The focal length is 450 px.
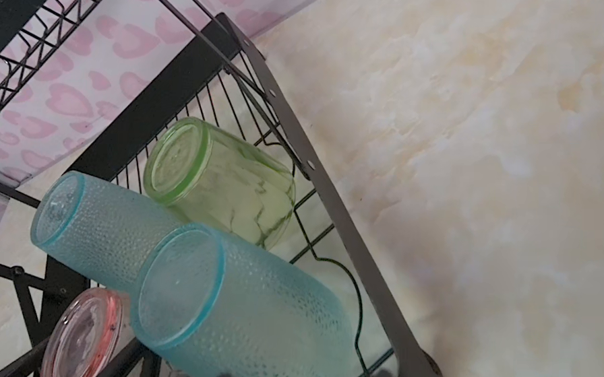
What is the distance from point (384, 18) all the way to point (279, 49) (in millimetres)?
135

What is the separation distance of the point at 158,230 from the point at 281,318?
171 millimetres

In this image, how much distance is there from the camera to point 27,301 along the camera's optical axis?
0.411m

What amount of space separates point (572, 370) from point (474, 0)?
10.43 inches

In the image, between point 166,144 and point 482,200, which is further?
point 166,144

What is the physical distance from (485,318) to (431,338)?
33 millimetres

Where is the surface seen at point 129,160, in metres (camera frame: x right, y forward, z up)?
(-0.214, 0.556, 0.035)

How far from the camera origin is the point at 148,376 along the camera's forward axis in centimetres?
26.9

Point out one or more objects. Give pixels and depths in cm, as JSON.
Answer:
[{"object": "pink cup", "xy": [81, 349], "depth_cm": 28.0}, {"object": "dish rack", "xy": [158, 92], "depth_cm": 51.8}, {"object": "green cup", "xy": [221, 183], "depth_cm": 30.7}]

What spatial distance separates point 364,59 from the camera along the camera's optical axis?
41.6 cm

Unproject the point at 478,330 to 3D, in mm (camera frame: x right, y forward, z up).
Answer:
(100, 268, -74)

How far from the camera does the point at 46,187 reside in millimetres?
750

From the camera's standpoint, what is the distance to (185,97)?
53.2cm

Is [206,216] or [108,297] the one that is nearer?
[108,297]

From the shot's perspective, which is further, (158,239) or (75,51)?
(75,51)

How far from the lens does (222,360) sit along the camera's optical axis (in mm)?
217

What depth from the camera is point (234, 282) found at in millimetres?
214

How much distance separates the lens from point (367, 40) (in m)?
0.425
